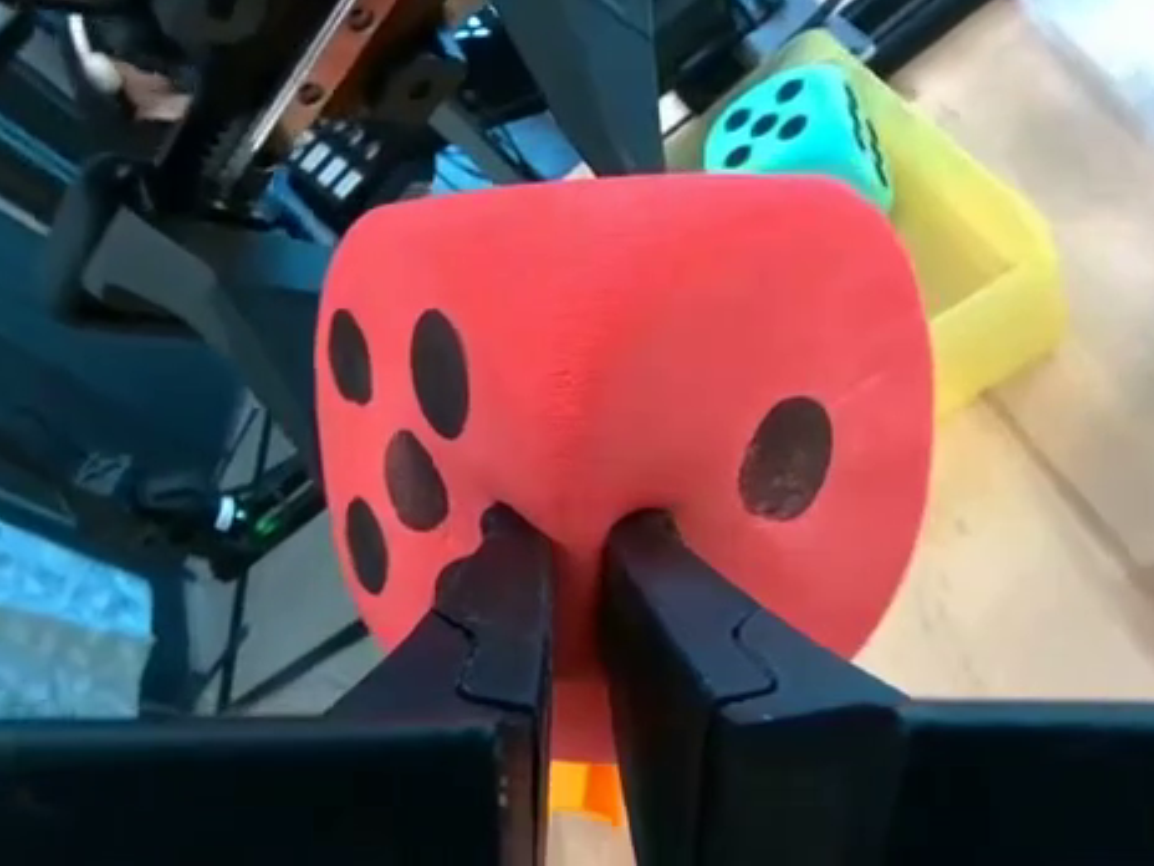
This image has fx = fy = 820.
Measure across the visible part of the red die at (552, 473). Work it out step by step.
Actual span: about 9.8 cm
Opposite edges: (329, 490), (929, 445)
Span in pixels = sqrt((929 - 329)^2 + (490 - 445)^2) = 602 px
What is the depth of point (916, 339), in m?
0.117
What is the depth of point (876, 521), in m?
0.123
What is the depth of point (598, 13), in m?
0.126
